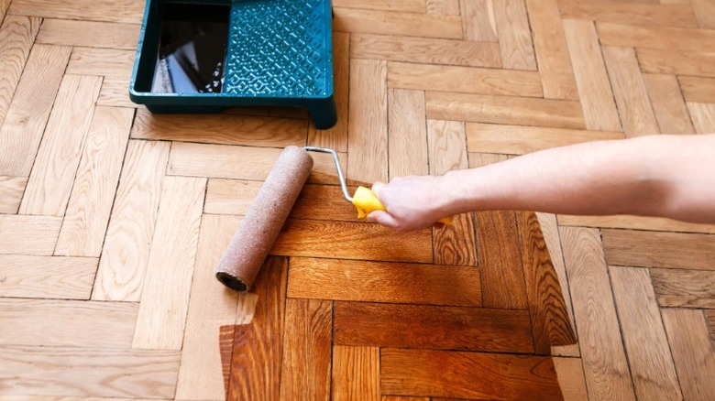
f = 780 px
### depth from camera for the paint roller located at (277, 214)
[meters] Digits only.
1.159

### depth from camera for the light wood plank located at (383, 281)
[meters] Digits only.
1.194

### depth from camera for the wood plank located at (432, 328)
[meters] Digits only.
1.168

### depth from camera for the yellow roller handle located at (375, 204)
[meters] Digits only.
1.115

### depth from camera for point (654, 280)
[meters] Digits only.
1.220

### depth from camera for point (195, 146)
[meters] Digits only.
1.281

